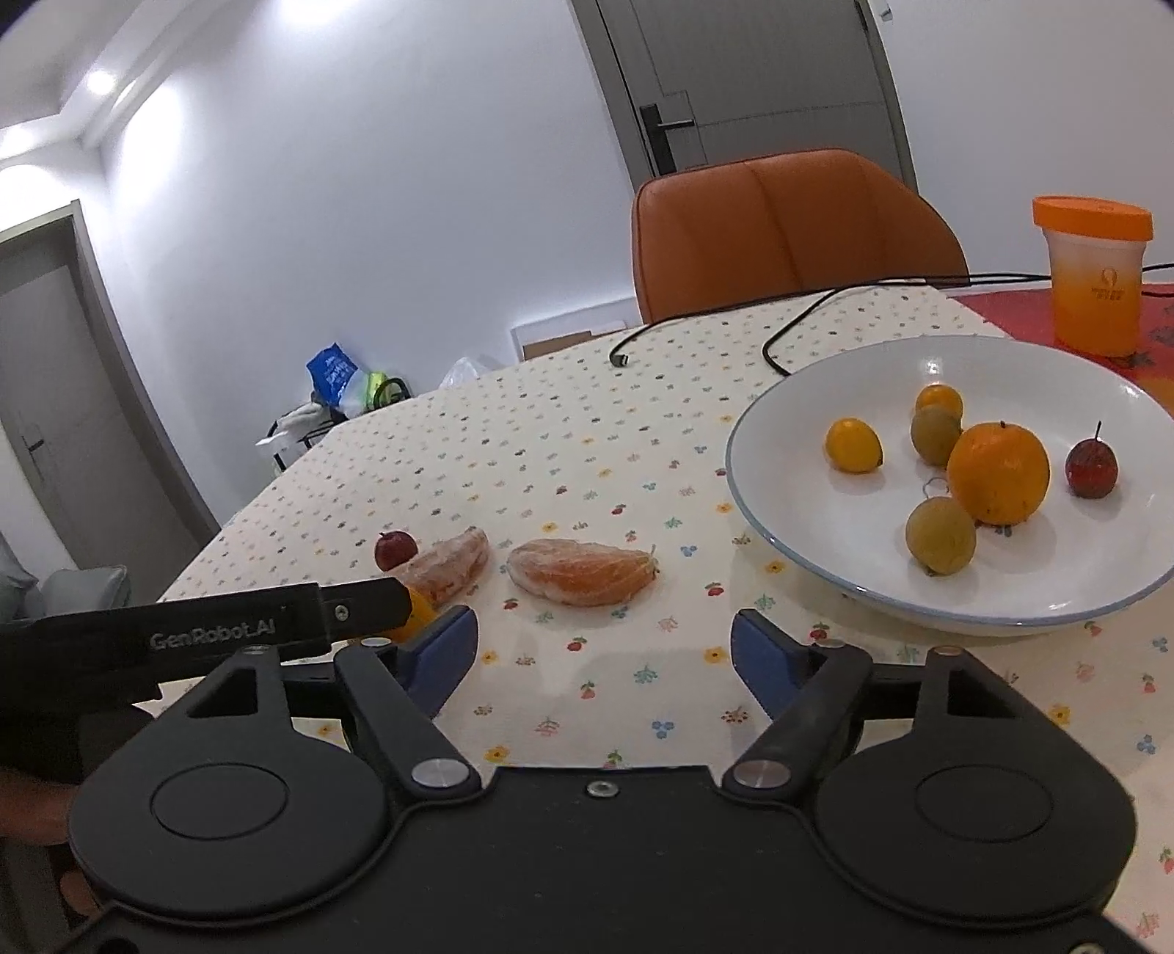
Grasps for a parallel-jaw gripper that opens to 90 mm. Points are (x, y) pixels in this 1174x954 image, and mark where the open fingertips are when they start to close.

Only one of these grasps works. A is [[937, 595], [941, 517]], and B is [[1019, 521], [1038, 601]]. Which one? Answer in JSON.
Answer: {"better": "A", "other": "misses"}

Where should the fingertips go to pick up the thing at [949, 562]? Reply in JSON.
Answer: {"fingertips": [[889, 509], [998, 603]]}

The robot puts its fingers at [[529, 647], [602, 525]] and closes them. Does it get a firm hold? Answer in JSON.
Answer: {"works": true}

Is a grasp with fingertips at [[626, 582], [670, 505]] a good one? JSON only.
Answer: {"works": false, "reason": "finger_hits_object"}

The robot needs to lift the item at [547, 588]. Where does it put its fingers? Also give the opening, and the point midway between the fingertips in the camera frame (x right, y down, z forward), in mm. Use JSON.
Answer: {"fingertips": [[550, 625], [605, 542]], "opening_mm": 52, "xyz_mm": [-10, 40, 227]}

